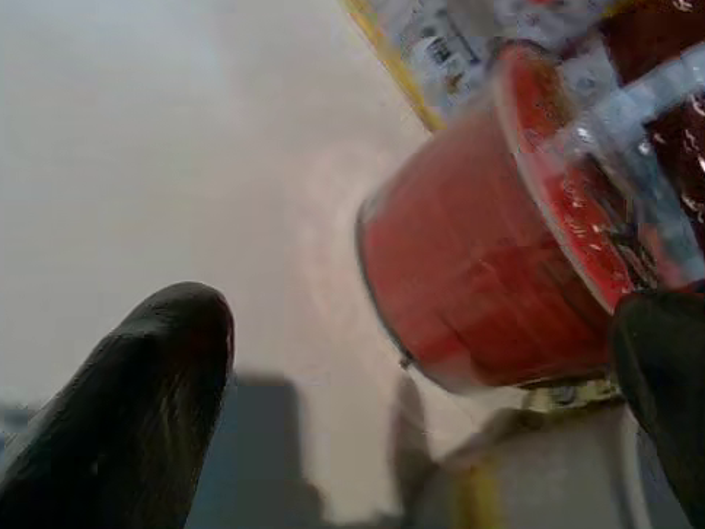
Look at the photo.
<question>depth check: the surface at [573, 283] vs the surface at [280, 264], which is farther</question>
<answer>The surface at [280, 264].</answer>
